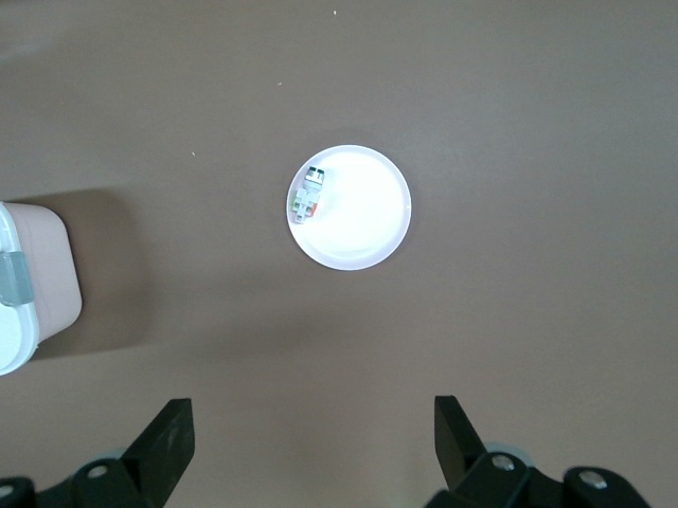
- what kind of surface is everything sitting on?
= a plain, smooth greyish-brown surface
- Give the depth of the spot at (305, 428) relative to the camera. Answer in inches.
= 26.3
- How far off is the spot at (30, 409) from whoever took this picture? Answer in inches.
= 26.7
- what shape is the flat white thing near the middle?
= it's round, like a disc.
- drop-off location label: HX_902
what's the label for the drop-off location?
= the drop-off location label is HX_902.
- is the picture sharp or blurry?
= fairly sharp, with soft shadows
